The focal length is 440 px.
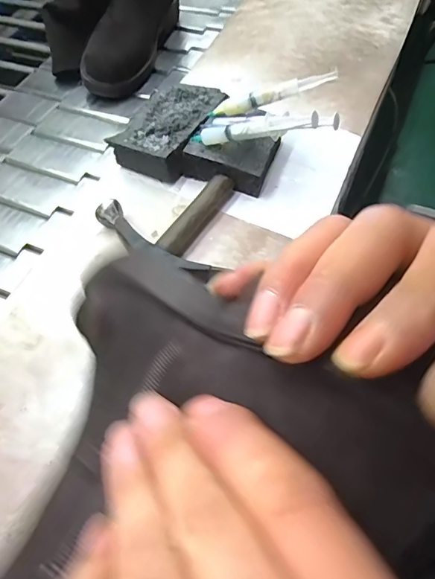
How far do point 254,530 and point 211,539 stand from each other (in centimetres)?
1.1

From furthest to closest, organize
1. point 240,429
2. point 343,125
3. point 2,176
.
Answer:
point 2,176 > point 343,125 > point 240,429

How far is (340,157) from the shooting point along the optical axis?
487 mm

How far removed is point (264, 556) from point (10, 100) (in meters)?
0.769

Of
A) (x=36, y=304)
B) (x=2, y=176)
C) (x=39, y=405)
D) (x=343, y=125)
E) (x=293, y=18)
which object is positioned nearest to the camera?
(x=39, y=405)

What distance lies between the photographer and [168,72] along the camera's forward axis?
697 mm

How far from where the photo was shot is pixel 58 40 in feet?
2.255

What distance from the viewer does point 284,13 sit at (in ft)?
2.141

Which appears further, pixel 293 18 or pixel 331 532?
pixel 293 18

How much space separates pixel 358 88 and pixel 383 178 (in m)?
0.972

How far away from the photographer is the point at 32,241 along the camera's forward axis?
1.717 feet

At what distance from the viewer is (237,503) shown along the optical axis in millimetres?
112

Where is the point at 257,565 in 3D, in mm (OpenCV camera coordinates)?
(9, 62, 99)

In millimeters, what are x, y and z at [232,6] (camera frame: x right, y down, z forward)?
(26, -517, 806)

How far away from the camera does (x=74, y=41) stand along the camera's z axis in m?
0.699

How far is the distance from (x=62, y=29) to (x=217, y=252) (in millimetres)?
513

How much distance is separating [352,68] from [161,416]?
556 mm

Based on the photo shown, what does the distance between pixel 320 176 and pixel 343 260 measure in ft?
1.206

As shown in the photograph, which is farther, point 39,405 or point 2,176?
point 2,176

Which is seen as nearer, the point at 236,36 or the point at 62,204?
the point at 62,204

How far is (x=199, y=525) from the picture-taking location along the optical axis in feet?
0.370

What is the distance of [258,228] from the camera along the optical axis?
0.437 meters

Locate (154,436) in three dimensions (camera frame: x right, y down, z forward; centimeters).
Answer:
(-2.1, 4.9, 14.9)
